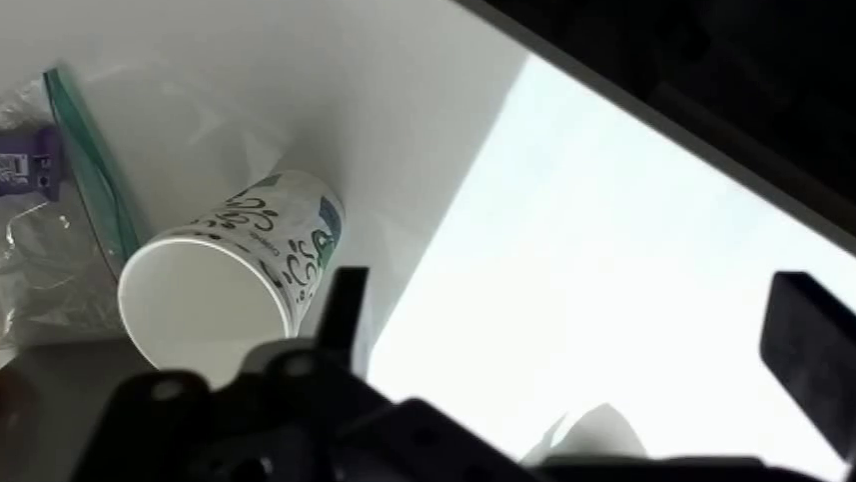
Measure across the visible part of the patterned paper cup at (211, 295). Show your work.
True size: about 13.6 cm
Opposite edges: (138, 348), (339, 204)
Size in the image = sqrt((339 - 138)^2 + (348 - 204)^2) = 247 px
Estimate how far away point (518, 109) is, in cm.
40.1
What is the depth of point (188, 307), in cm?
36.0
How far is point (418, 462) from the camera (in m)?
0.087
